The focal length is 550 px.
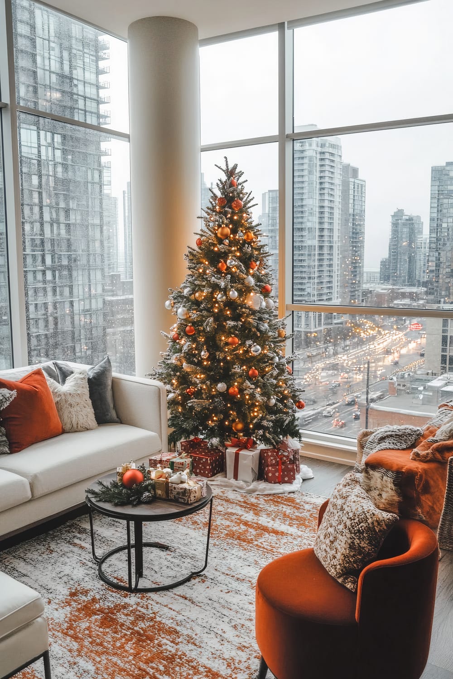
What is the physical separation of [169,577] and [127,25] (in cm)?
465

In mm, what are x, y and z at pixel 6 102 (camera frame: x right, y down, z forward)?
(-1709, -1836, 4250)

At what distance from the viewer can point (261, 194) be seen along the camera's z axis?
5.28 metres

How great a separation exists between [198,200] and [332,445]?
8.70ft

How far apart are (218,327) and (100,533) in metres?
1.77

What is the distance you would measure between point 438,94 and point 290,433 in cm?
296

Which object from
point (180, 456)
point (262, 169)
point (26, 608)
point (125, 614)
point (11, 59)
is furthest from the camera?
point (262, 169)

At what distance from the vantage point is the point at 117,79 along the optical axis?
525 centimetres

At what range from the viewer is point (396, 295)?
15.2ft

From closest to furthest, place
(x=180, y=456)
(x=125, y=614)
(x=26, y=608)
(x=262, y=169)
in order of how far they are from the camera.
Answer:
(x=26, y=608) → (x=125, y=614) → (x=180, y=456) → (x=262, y=169)

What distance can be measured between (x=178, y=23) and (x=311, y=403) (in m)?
3.66

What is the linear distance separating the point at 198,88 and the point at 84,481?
3813 mm

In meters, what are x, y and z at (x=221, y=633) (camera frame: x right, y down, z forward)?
(-0.02, 1.36, 2.54)

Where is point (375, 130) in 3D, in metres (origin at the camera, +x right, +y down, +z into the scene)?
(1.26, -1.77, 4.64)

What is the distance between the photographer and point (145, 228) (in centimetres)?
513

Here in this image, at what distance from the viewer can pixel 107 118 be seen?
515cm

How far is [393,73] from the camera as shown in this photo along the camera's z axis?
4.48 meters

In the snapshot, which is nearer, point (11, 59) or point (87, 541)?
point (87, 541)

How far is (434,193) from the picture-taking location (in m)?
4.40

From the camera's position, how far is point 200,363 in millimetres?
4496

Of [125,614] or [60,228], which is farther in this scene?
[60,228]

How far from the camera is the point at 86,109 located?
4.91 metres

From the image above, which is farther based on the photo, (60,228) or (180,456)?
(60,228)
